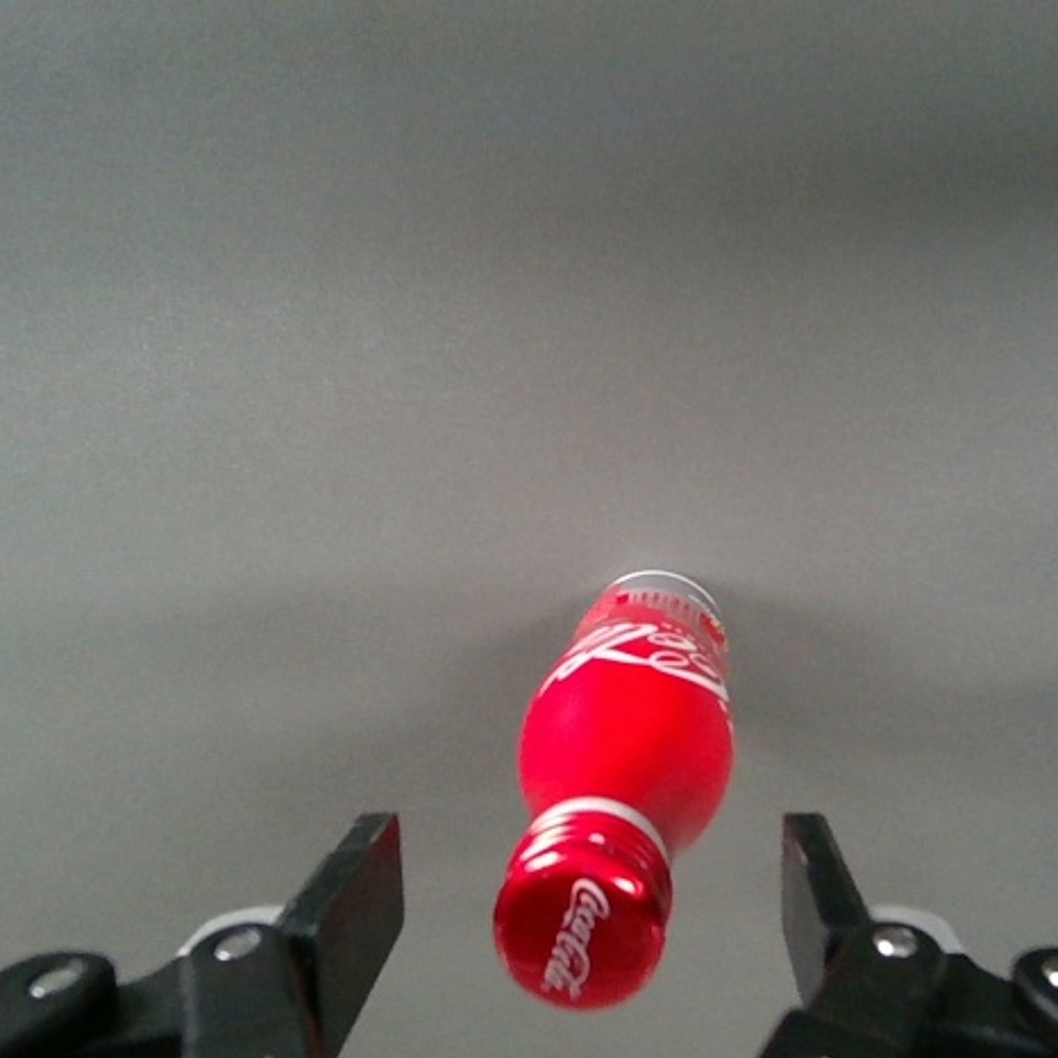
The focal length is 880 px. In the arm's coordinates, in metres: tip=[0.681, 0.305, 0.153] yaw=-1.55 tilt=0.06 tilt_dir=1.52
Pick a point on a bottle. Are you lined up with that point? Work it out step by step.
Bottle: pixel (607, 838)
Going straight down, the gripper lands at: (579, 846)
Gap right in the picture ≈ 0.006 m
Gap up in the picture ≈ 0.004 m
Picture right, in the arm's axes = (cos(yaw), sin(yaw)) = (cos(-1.55), sin(-1.55)) = (0.021, -1.000)
Picture up, in the arm's axes = (-sin(yaw), cos(yaw)) = (1.000, 0.021)
Move = gap right × picture right + gap up × picture up = 0.006 × (0.021, -1.000) + 0.004 × (1.000, 0.021) = (0.004, -0.006) m
Goal = tip + move = (0.681, 0.305) + (0.004, -0.006) = (0.685, 0.299) m
Distance to move = √(0.004² + (-0.006)²) = 0.007 m
Lined up (within 0.02 m)? 0.007 < 0.02, so yes
